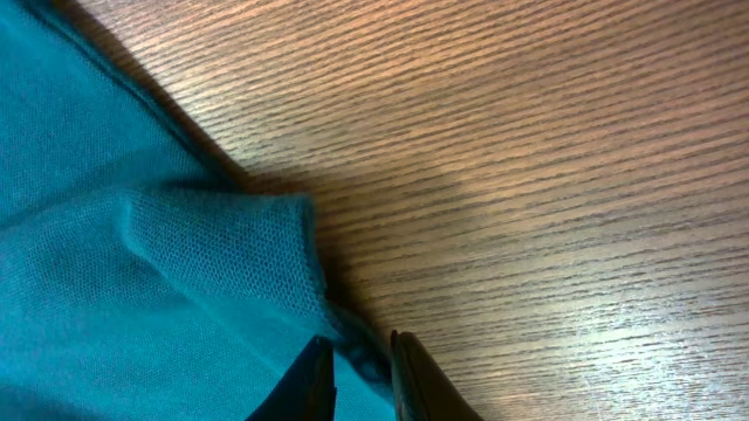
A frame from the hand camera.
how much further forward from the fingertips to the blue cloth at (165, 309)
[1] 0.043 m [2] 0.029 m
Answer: 2
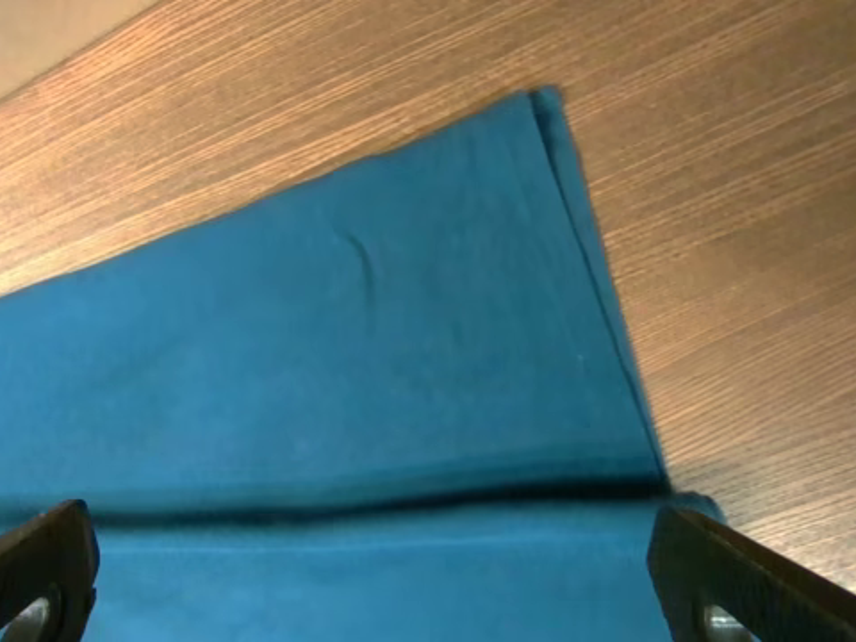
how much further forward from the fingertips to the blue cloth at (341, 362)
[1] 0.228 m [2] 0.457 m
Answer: 1
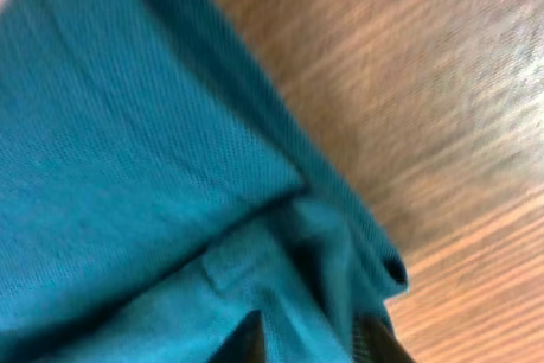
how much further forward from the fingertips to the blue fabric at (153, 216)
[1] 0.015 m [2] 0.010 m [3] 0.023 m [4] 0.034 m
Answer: 4
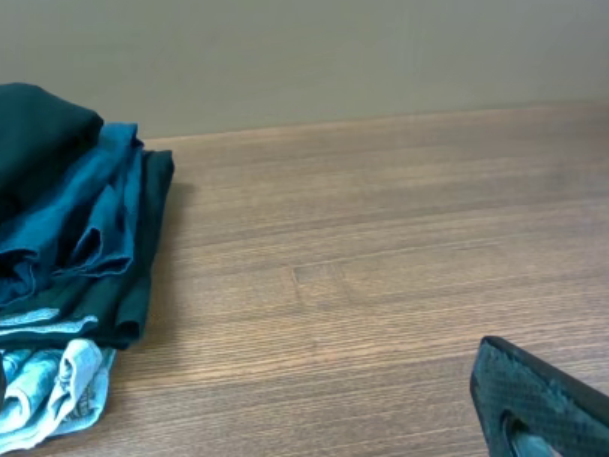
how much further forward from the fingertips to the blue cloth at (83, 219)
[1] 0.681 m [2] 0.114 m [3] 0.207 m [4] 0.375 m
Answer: 3
